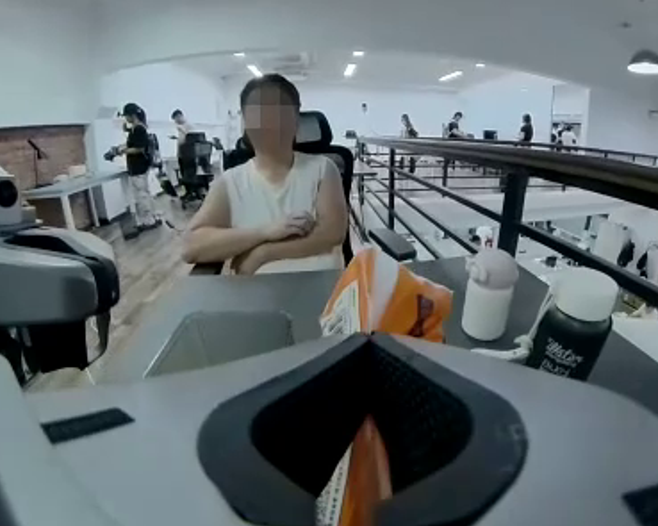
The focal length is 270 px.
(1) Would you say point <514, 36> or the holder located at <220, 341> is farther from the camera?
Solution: Point <514, 36> sits farther back.
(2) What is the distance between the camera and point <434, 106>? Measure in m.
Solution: Close to 3.90 metres.
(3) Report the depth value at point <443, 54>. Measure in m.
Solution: 2.49 metres, roughly.
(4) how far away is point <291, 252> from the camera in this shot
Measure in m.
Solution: Depth: 0.79 metres.
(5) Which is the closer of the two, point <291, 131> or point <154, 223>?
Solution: Point <291, 131> is the nearer one.
